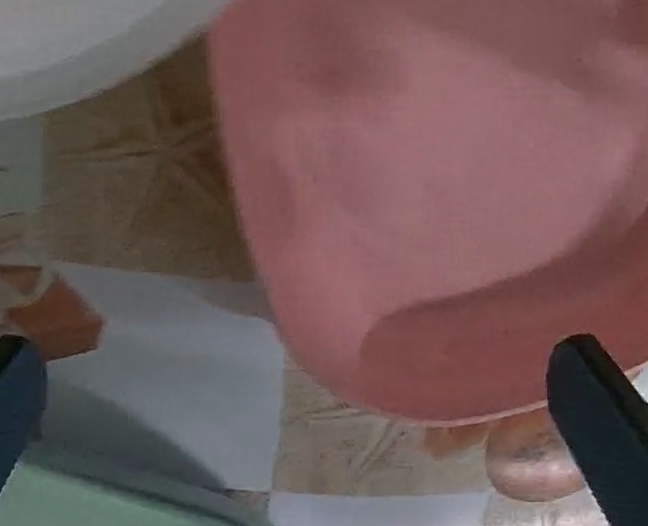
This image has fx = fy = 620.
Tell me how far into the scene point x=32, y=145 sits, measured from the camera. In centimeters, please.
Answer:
15.2
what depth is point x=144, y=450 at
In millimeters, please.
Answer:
178
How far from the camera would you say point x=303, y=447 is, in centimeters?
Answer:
18.7
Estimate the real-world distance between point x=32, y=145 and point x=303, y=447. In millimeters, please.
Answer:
120
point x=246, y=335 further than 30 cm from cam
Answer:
No.
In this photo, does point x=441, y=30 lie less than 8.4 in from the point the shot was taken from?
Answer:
Yes.
